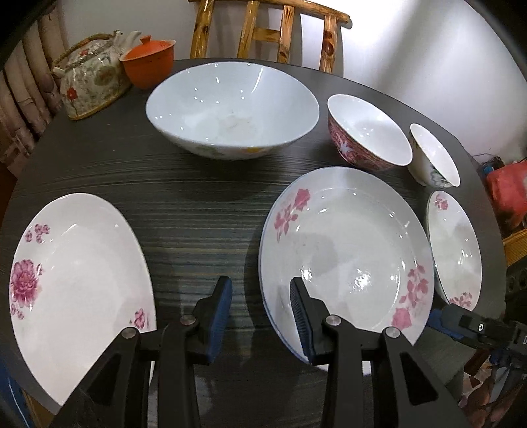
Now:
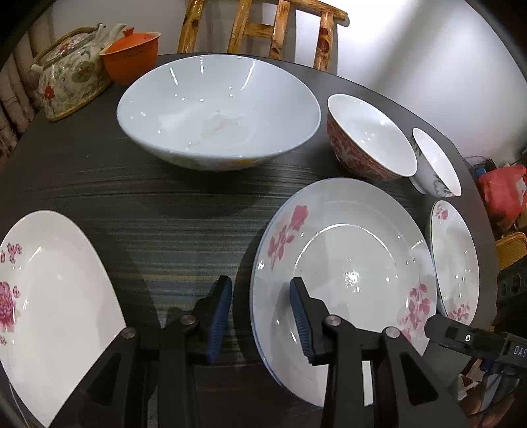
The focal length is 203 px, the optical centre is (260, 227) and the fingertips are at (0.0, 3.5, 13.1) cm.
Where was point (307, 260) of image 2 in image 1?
[309, 236]
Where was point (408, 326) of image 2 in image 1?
[407, 305]
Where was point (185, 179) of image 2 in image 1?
[205, 169]
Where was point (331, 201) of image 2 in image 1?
[331, 187]
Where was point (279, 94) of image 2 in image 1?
[284, 96]
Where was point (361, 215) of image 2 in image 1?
[358, 200]
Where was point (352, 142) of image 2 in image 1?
[349, 136]
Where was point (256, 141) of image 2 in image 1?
[265, 135]
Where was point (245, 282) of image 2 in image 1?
[256, 254]
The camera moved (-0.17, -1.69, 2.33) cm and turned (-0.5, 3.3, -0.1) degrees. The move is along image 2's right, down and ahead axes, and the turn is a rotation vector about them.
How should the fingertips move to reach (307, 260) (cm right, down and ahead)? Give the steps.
Same point in image 1: (309, 236)
Lens distortion: small
Corrected for the turn = (309, 236) rotated by (0.5, -3.3, 0.1) degrees = (297, 234)
Disparity in y = 234 - 260 = -26 px
Pixels from centre = 234 - 227 = 7 px
Depth = (focal length · move down - pixels from centre · move ahead) / disparity = (203 · (-1.69) - 7 · 2.33) / (-26) = (-343.07 - 16.31) / (-26) = -359.38 / (-26) = 13.8 cm
Right of the camera = (x - centre x) · depth / focal length = (307 - 260) · 13.8 / 203 = 3.2 cm
Down from the camera = (y - centre y) · depth / focal length = (260 - 227) · 13.8 / 203 = 2.2 cm
Offset = (right, down, depth) - fingertips = (3.2, 2.2, 13.8) - (0.0, 3.5, 13.1) = (3.2, -1.3, 0.7) cm
Is that point where the fingertips would close? maybe
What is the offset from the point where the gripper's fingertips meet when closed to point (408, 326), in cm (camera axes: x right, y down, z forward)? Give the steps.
Same point in image 1: (407, 305)
Lens distortion: too large to triangulate
Depth ≈ 12.4 cm
Right of the camera ≈ 12.8 cm
Down from the camera ≈ 8.5 cm
Offset = (right, down, depth) - fingertips = (12.8, 8.5, 12.4) - (0.0, 3.5, 13.1) = (12.8, 5.0, -0.7) cm
Is that point where the fingertips would close? no
